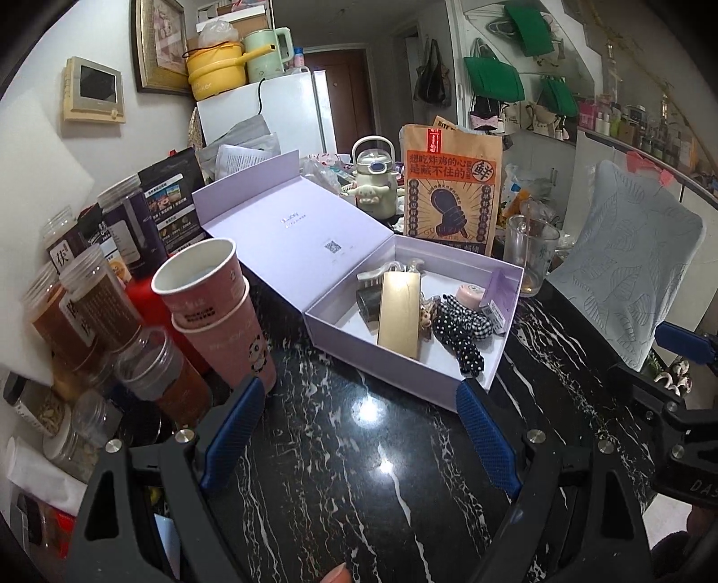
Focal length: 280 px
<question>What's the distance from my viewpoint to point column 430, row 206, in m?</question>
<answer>0.406 m.</answer>
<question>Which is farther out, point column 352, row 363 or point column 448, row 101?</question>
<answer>Point column 448, row 101.</answer>
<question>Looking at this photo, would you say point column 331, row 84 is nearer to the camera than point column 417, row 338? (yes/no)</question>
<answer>No.</answer>
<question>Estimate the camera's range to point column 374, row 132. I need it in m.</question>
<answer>3.447 m.</answer>
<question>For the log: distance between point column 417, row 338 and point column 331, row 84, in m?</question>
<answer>3.991 m.</answer>
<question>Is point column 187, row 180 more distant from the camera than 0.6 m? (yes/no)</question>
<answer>No.</answer>
